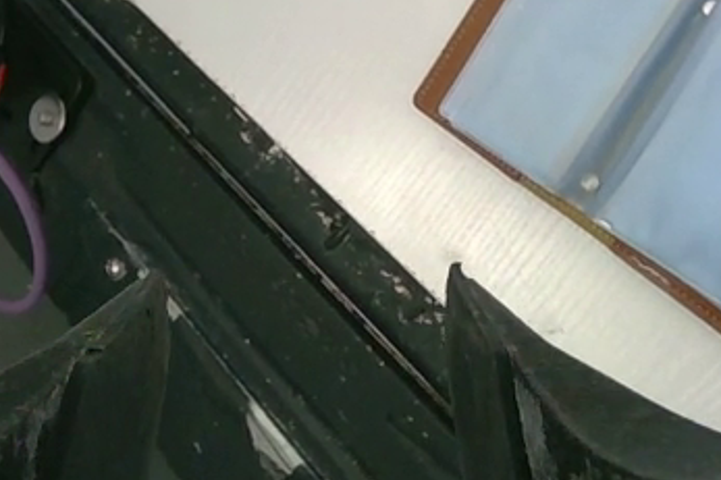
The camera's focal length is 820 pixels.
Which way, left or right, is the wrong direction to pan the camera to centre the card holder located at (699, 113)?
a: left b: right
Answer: a
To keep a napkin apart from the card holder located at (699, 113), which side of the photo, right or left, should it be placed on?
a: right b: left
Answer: b
